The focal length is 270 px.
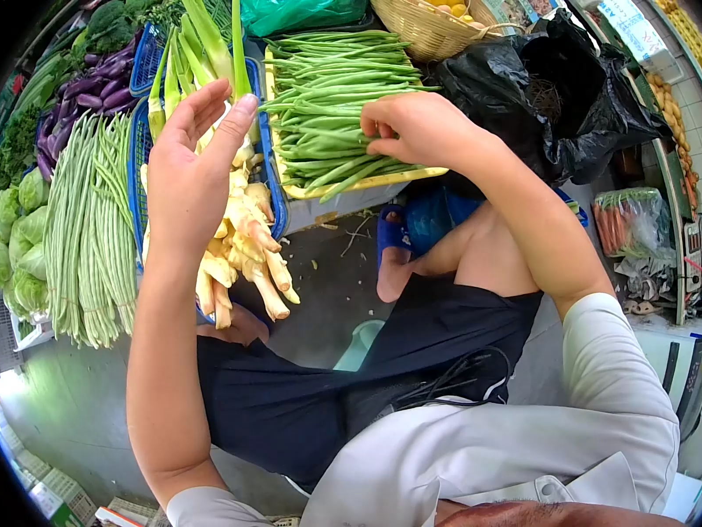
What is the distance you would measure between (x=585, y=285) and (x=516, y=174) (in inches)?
6.86

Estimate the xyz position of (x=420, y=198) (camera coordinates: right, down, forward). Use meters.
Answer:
(0.200, -0.187, 0.744)

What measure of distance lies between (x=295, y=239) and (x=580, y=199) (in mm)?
1332

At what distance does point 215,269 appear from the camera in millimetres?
265

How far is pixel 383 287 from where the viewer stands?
0.741m

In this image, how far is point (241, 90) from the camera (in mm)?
332

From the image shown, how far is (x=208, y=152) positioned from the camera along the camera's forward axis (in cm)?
14.7

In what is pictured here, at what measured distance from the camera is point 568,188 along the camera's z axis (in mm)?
917

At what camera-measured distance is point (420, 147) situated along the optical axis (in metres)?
0.257

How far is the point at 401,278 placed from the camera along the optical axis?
0.679 m

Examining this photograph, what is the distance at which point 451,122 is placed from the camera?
234 millimetres

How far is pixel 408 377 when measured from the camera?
0.388 m

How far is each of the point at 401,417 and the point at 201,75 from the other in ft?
2.003

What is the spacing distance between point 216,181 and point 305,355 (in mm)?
739

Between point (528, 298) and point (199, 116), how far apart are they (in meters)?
0.471

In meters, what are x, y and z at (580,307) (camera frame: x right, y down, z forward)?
(0.278, 0.054, 0.238)

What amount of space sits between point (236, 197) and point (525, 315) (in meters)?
0.445

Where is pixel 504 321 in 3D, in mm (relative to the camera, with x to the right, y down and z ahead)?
(229, 87, 352)
